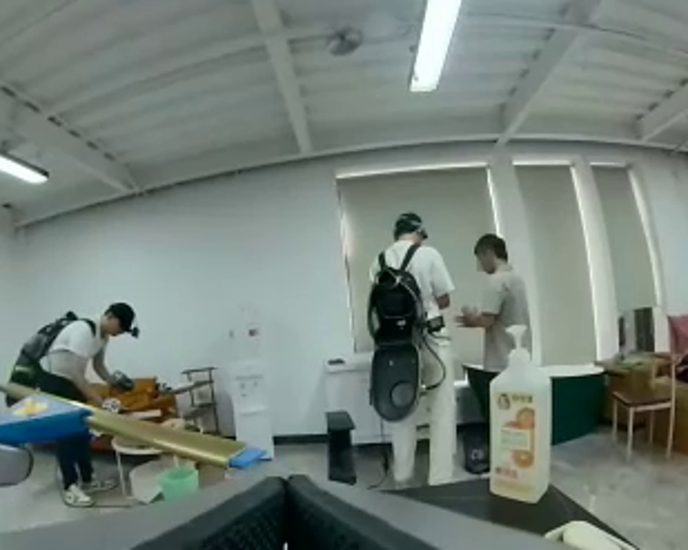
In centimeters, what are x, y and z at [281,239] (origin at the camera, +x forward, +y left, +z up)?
(330.9, 61.0, 36.0)

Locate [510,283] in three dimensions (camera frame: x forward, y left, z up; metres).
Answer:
(2.060, -1.043, -0.040)

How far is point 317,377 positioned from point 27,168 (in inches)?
127.13

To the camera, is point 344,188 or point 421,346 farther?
point 344,188

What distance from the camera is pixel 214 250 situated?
327.2 cm

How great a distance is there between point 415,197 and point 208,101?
215.5cm

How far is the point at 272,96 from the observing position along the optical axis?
2624mm

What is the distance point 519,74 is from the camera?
265.9 cm

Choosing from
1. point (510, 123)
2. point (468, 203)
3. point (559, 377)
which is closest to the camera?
point (559, 377)

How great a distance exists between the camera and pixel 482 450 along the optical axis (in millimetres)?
2187

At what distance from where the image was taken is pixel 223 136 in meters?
3.039

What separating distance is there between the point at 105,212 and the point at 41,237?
1097mm

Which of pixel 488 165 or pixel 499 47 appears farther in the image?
pixel 488 165

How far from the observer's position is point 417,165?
11.429 ft

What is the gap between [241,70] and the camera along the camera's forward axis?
2.248m

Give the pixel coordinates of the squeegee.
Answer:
[130, 428]

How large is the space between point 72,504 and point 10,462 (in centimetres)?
279.2

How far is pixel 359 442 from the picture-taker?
2.624m
